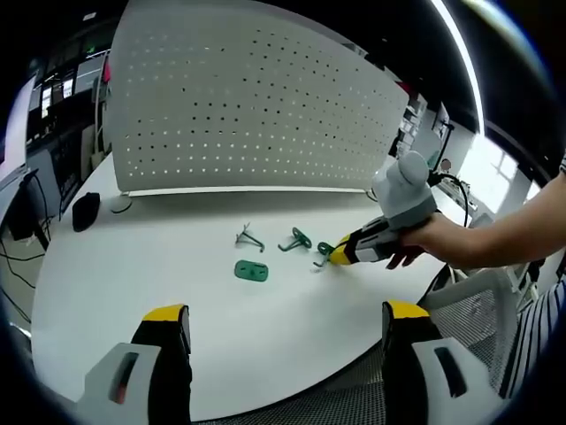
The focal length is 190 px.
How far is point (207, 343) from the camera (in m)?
0.152
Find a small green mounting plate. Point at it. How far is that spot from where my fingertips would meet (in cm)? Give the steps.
Where the fingertips would meet: at (280, 290), depth ≈ 12.4 cm
Small green mounting plate: at (248, 270), depth ≈ 23.6 cm
Ahead = object depth - fingertip depth = 23.6 - 12.4 = 11.2 cm
Right of the fingertips ≈ -4.4 cm
Down from the fingertips ≈ 1.8 cm
Total distance = √(ahead² + right² + down²) = √(11.2² + (-4.4)² + 1.8²) = 12.2 cm
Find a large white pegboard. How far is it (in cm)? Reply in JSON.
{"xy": [231, 96], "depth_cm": 26.5}
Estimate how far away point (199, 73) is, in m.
0.214
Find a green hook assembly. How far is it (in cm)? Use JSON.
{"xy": [302, 239], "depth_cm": 30.4}
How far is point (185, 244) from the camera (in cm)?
24.9
